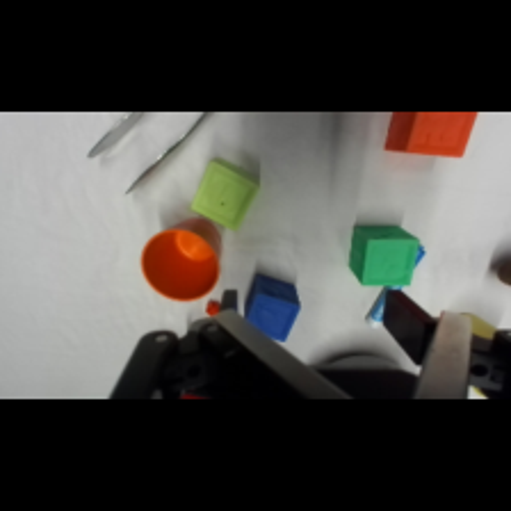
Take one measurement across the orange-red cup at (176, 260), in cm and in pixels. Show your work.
Real span ≈ 8.8 cm
Endpoints: (142, 260), (217, 260)
Span in pixels = 217 − 142 = 75 px
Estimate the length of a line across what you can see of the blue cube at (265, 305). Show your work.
Real span ≈ 6.0 cm
Endpoints: (249, 299), (296, 317)
Span in pixels = √((296 − 249)² + (317 − 299)²) = 50 px
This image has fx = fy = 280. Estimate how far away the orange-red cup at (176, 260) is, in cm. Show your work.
Depth = focal length × real span / span in pixels = 280 × 8.8 / 75 = 32.9 cm
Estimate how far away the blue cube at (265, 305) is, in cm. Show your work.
Depth = focal length × real span / span in pixels = 280 × 6.0 / 50 = 33.6 cm
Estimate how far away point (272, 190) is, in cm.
32.3
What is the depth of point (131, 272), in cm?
36.3
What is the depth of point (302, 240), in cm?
34.4
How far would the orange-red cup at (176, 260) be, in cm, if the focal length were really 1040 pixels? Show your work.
Depth = focal length × real span / span in pixels = 1040 × 8.8 / 75 = 122.0 cm
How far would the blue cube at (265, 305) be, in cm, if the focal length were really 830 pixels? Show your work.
Depth = focal length × real span / span in pixels = 830 × 6.0 / 50 = 99.6 cm
